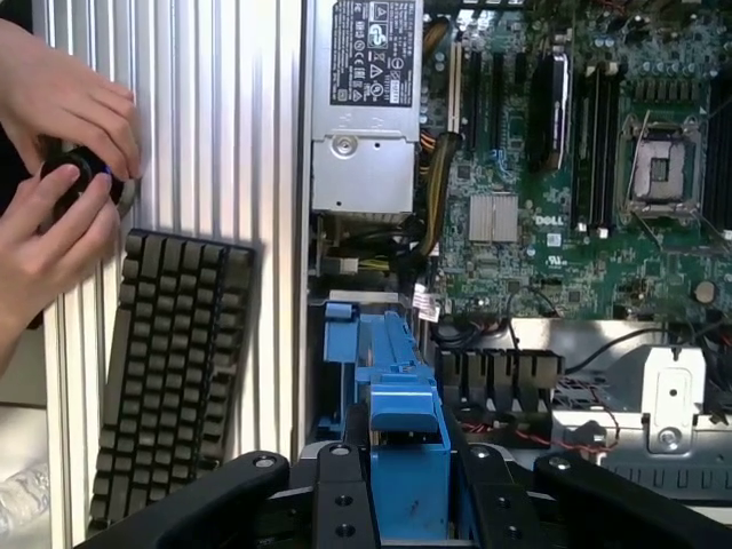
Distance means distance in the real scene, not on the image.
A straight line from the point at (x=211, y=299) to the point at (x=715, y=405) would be 443 mm long.
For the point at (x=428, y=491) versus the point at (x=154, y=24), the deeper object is the point at (x=154, y=24).
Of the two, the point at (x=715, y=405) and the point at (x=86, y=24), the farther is the point at (x=86, y=24).
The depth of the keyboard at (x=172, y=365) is 428 mm.
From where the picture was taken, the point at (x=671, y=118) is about 417 mm away.
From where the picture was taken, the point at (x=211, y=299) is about 422 mm away.
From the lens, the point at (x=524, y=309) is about 432 mm away.
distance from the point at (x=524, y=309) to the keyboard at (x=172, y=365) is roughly 342 mm
